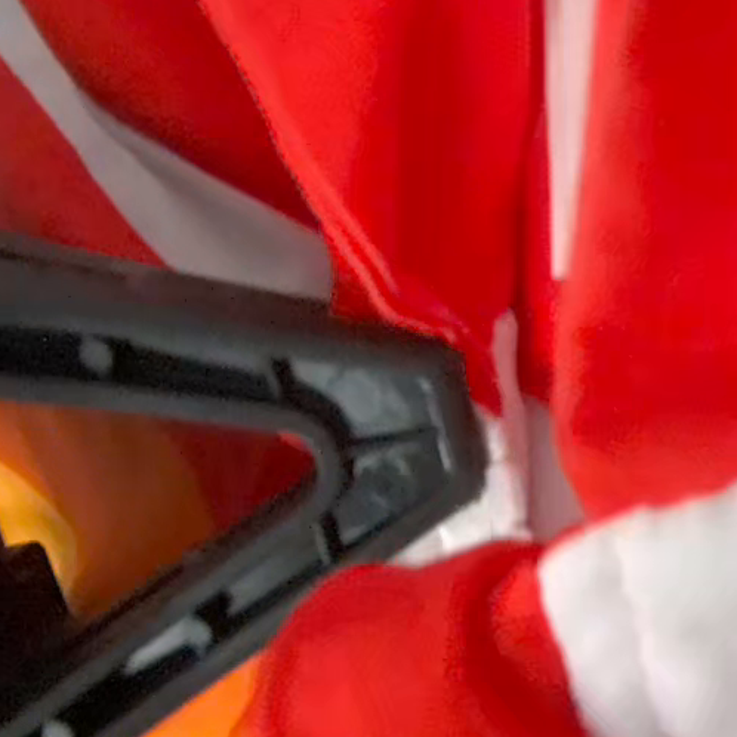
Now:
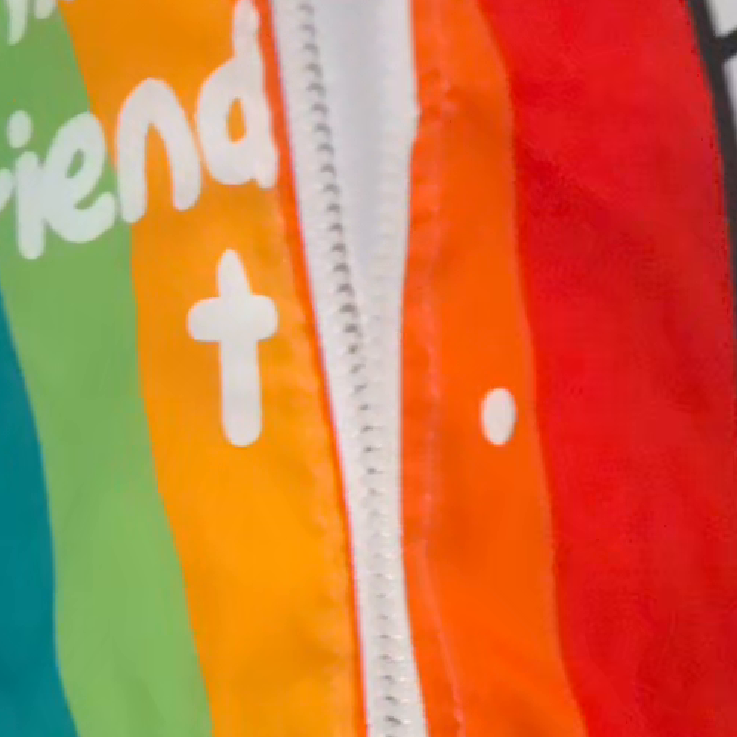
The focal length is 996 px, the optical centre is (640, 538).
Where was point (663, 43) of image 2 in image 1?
out of view
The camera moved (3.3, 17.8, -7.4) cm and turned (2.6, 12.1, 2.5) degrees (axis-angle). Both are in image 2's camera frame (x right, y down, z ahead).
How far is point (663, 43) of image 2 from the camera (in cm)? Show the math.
Same point in image 1: out of view, so can't triangulate
Depth by eye ≈ 13.7 cm
